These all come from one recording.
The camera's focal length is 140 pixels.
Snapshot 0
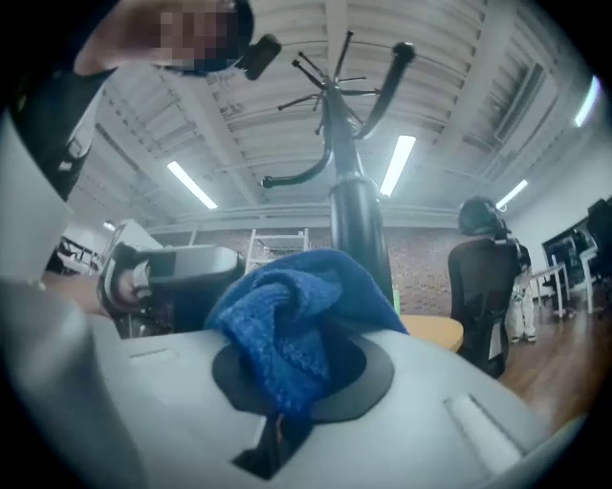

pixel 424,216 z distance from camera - 2.86 m
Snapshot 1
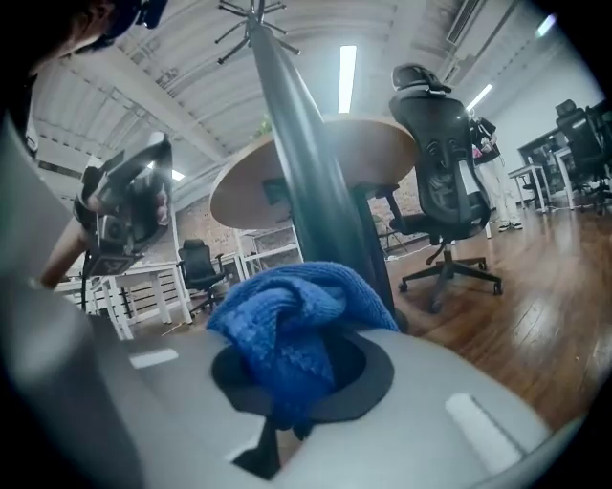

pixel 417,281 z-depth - 1.06 m
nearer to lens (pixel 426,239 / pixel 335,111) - Pixel 335,111
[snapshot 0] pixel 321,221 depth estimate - 3.19 m
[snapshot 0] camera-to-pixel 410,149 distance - 1.30 m
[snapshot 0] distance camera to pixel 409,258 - 2.71 m
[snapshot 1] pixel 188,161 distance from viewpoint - 2.31 m
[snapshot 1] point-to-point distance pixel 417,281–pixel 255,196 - 1.36 m
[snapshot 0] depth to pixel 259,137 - 1.86 m
